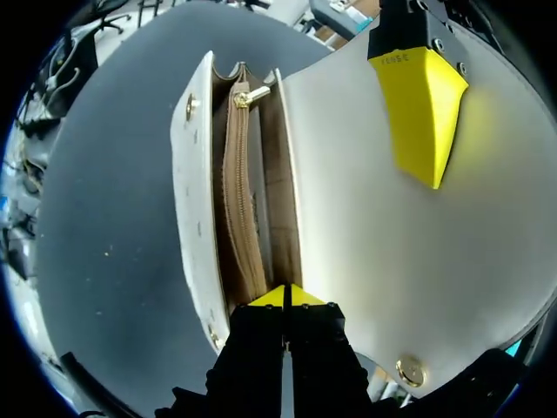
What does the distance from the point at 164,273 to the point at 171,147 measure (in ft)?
0.457

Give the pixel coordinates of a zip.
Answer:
(238, 174)

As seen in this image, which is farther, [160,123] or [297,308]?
[160,123]

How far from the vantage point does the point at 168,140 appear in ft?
0.551

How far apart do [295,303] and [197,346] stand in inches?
6.62

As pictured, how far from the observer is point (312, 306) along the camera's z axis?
80mm

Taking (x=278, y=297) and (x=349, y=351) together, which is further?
(x=278, y=297)

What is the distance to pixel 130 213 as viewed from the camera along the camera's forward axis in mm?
141

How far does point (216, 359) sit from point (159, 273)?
0.408 ft

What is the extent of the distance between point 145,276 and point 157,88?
0.238m

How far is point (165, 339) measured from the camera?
139mm

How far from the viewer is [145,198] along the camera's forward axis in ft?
0.499

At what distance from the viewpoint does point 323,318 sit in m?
0.072

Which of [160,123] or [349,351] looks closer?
[349,351]

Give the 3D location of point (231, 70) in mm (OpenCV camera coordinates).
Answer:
(-91, -233, 217)

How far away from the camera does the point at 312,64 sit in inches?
12.76

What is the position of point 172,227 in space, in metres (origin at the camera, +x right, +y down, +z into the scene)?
(-0.120, 0.011, 0.166)

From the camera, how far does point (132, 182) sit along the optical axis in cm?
14.4
